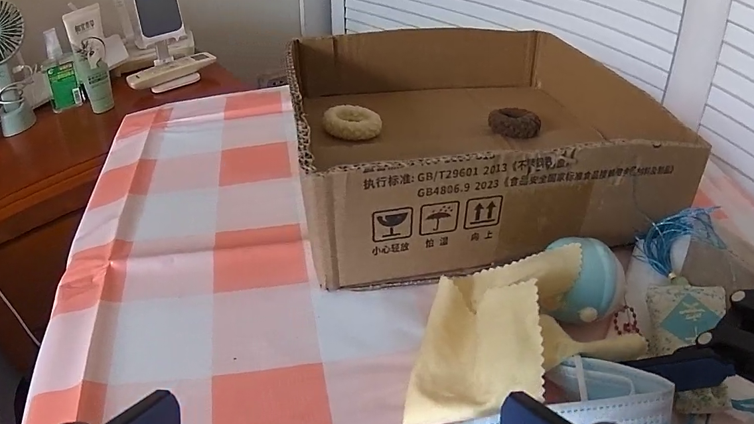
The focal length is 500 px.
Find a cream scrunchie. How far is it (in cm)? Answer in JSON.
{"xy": [344, 121], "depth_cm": 36.1}
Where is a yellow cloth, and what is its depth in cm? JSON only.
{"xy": [487, 346], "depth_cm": 20.1}
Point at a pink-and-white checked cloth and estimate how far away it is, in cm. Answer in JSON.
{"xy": [188, 289], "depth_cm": 27.8}
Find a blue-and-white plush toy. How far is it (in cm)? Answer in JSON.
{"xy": [598, 292], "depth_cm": 22.1}
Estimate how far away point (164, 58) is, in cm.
69.5
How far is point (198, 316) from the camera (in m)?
0.263
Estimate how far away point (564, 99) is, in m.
0.410
